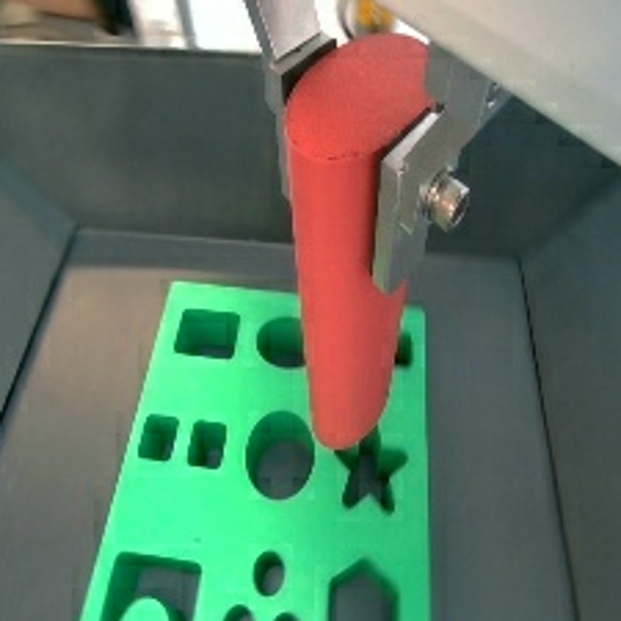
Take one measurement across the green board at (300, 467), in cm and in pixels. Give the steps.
Real size ~ 22.8 cm
Endpoints: (122, 467), (426, 467)
Size in pixels = 426 - 122 = 304 px
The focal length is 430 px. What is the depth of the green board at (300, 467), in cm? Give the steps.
Depth = focal length * real size / size in pixels = 430 * 22.8 / 304 = 32.2 cm
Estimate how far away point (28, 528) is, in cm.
34.9
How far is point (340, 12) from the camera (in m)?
0.428
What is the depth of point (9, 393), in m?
0.396
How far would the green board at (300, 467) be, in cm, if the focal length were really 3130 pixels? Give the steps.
Depth = focal length * real size / size in pixels = 3130 * 22.8 / 304 = 234.8 cm
